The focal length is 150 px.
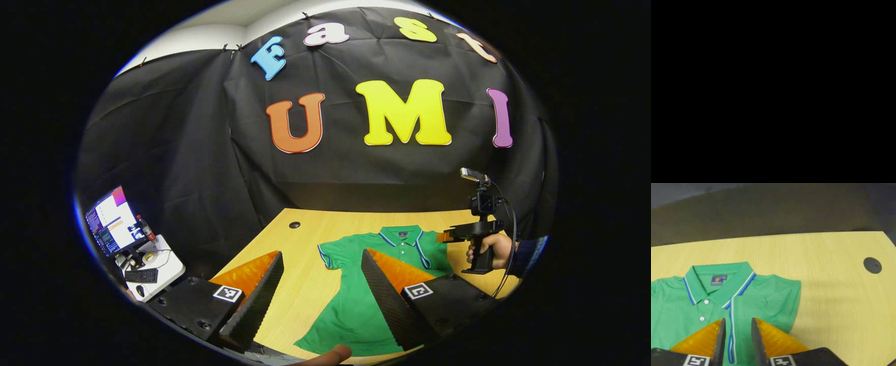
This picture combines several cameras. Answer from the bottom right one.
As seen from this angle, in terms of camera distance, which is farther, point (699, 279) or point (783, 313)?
point (699, 279)

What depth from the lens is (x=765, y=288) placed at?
0.940ft

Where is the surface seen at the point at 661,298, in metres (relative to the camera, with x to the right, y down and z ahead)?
(-0.258, 0.075, 0.257)

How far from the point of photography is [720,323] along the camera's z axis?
0.128m

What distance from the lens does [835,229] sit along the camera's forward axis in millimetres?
384

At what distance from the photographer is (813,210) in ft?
1.028

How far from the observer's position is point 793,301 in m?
0.263

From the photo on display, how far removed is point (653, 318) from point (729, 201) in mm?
350

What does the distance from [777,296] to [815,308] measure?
0.078 m

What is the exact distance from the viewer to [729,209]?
0.976 feet

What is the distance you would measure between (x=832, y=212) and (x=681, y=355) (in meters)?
0.408

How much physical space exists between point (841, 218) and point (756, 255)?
26.5cm

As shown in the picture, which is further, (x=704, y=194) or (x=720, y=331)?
(x=704, y=194)

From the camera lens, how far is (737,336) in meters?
0.215

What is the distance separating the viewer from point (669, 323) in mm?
219

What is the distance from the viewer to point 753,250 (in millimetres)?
367

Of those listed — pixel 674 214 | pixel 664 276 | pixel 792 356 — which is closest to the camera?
pixel 792 356

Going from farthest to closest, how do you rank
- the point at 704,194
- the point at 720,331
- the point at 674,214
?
the point at 674,214
the point at 704,194
the point at 720,331

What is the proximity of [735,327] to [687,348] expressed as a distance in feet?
0.520

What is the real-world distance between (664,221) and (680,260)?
0.488 ft

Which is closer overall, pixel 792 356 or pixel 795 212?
pixel 792 356

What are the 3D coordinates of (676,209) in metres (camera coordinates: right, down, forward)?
(-0.248, -0.191, 0.272)

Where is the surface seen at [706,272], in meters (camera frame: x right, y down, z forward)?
(-0.159, -0.002, 0.316)
